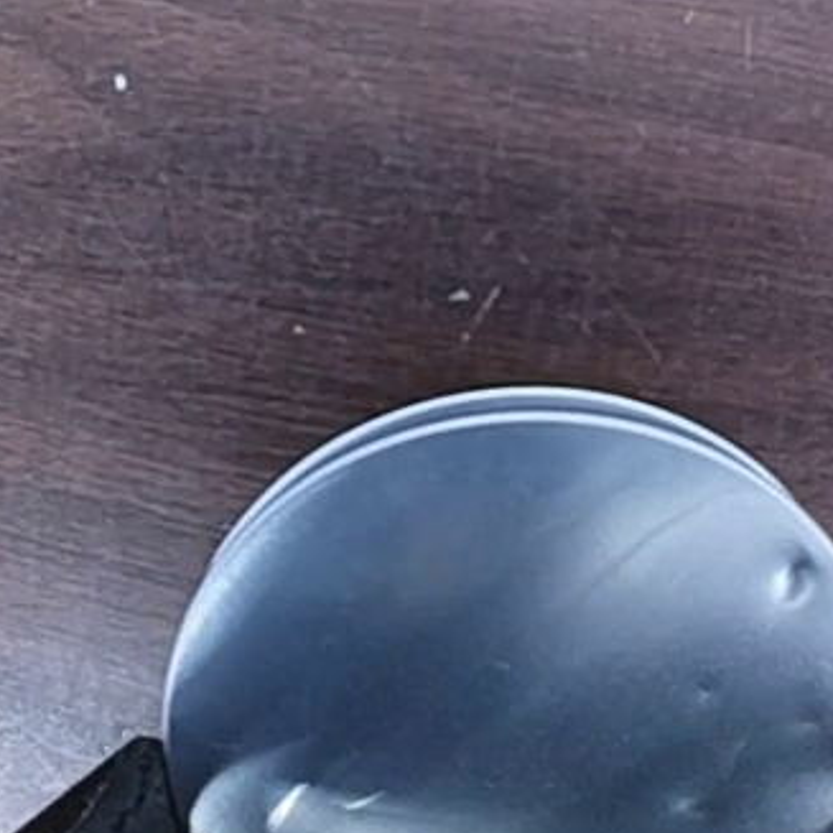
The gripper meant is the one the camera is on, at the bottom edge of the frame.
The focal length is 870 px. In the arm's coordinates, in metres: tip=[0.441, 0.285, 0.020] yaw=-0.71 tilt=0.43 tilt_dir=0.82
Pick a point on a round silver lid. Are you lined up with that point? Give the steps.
Round silver lid: at (528, 671)
Where the gripper would land: (535, 795)
Error right in the picture ~ -0.001 m
Error up in the picture ~ 0.021 m
Picture right, in the arm's axes = (cos(yaw), sin(yaw)) = (cos(-0.71), sin(-0.71)) = (0.758, -0.652)
Picture up, in the arm's axes = (-sin(yaw), cos(yaw)) = (0.652, 0.758)
Move = error right * picture right + error up * picture up = -0.001 * (0.758, -0.652) + 0.021 * (0.652, 0.758) = (0.013, 0.017) m
Goal = tip + move = (0.441, 0.285) + (0.013, 0.017) = (0.454, 0.302) m
Distance to move = sqrt(0.013**2 + 0.017**2) = 0.021 m
Lined up (within 0.02 m)? 0.021 >= 0.02, so no
